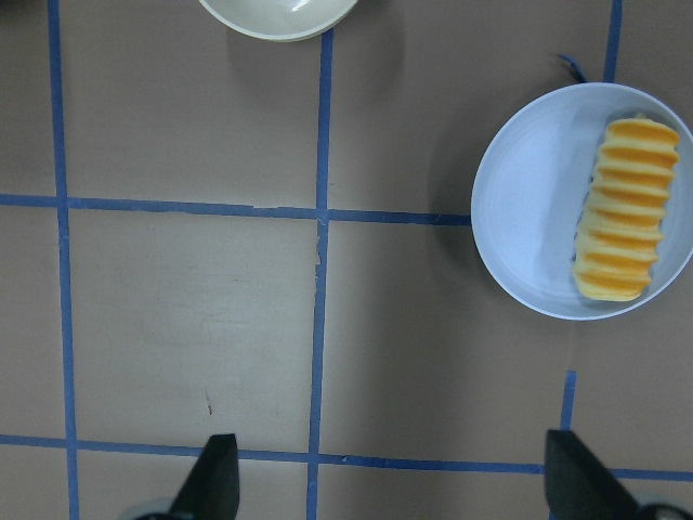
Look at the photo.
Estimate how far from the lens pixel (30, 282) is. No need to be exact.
Around 47 cm.
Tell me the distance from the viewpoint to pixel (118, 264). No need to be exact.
I'd say 47 cm.
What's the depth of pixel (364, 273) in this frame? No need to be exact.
Depth: 46 cm.
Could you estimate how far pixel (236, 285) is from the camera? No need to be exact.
About 47 cm.
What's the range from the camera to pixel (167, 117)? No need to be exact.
About 44 cm.
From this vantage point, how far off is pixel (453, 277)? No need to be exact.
Looks like 46 cm.
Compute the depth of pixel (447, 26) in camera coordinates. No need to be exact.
Roughly 43 cm.
